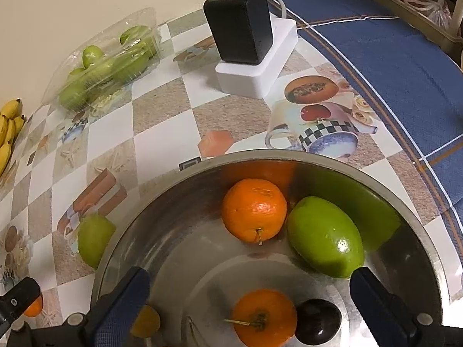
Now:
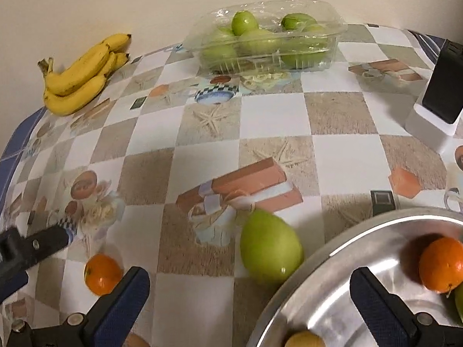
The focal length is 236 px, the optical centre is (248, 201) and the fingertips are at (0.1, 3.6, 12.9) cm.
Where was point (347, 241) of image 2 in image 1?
[133, 217]
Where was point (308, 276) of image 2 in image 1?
[112, 256]
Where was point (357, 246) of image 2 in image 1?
[149, 218]
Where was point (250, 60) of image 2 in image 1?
[94, 89]
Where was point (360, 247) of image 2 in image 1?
[153, 218]
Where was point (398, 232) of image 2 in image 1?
[186, 193]
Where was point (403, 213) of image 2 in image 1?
[180, 175]
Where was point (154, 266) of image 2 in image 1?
[54, 282]
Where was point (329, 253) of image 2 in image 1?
[123, 231]
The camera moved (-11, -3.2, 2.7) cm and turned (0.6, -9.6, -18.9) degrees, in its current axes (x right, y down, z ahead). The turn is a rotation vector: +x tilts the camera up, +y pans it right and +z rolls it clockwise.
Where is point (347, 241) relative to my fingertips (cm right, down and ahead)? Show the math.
In image 1: (133, 217)
Lens distortion: too large to triangulate
Depth by eye ≈ 12.8 cm
Right of the camera ≈ 5.7 cm
Down from the camera ≈ 2.4 cm
From the fingertips = (right, down, depth) - fingertips = (5.7, 2.4, 12.8) - (0.1, 3.6, 12.9) = (5.6, -1.2, -0.1) cm
Between the fingers? no
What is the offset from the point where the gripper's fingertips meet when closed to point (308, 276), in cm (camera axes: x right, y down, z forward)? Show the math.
In image 1: (112, 256)
Lens distortion: too large to triangulate
Depth by eye ≈ 12.5 cm
Right of the camera ≈ 3.3 cm
Down from the camera ≈ 4.2 cm
From the fingertips = (right, down, depth) - fingertips = (3.3, 4.2, 12.5) - (0.1, 3.6, 12.9) = (3.2, 0.6, -0.4) cm
Between the fingers? maybe
